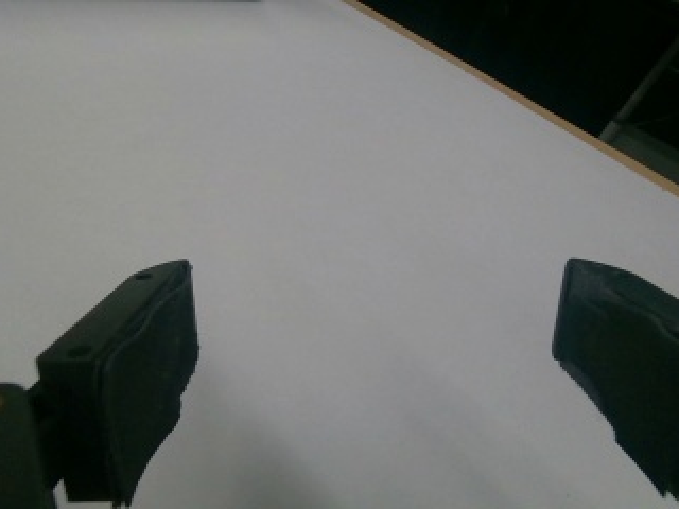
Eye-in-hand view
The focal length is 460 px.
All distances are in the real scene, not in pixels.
* **the point at (90, 446) / the point at (429, 196) distance:** 21.9 cm
* **the point at (122, 406) / the point at (561, 56) distance:** 176.5 cm
* **the point at (412, 306) / the point at (327, 145) distance:** 11.8 cm
* **camera range gap the point at (561, 56) over the point at (327, 145):** 124.5 cm
